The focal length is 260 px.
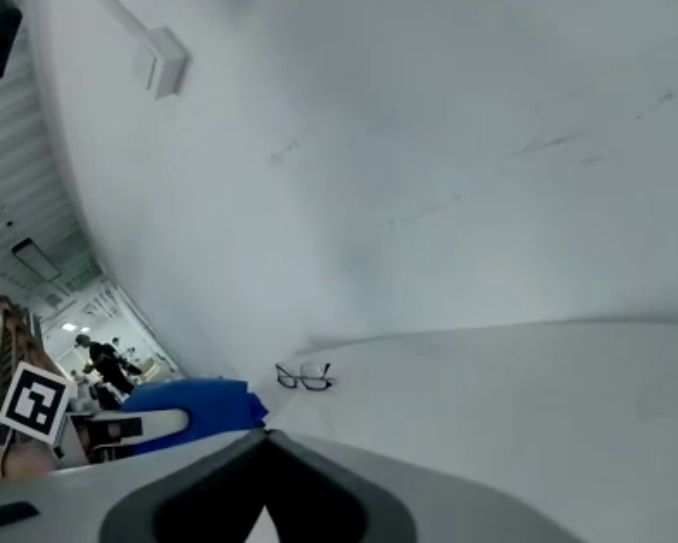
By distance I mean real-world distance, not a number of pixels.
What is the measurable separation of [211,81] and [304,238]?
0.28 meters

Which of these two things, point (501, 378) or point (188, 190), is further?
point (188, 190)

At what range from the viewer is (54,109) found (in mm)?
678

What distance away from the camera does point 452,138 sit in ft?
0.77

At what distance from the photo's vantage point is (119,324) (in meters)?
3.12

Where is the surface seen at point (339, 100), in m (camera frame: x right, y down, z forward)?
(0.008, -0.182, 0.264)

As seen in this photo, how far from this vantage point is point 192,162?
1.438ft

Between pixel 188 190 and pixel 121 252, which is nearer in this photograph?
pixel 188 190

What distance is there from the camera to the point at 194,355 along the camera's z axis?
1.71 m

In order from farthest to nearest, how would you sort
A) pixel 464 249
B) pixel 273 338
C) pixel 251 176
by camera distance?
pixel 273 338 > pixel 251 176 > pixel 464 249

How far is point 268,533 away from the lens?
0.18m

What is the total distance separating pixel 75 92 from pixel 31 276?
10.983 ft

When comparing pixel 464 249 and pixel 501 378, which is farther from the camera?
pixel 464 249

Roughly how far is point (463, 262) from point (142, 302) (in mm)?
2378

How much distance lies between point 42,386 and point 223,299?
0.61 meters

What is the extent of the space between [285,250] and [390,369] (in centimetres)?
25.5

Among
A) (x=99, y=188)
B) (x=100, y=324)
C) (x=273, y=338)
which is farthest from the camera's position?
(x=100, y=324)

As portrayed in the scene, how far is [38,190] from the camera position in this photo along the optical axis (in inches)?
49.04

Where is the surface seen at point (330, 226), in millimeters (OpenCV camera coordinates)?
(-11, -63, 369)

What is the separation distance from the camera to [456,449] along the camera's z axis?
0.665 ft

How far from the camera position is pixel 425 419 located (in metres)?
0.25

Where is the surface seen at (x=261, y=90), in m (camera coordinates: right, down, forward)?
(-0.084, -0.234, 0.293)

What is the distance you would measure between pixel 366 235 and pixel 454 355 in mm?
183
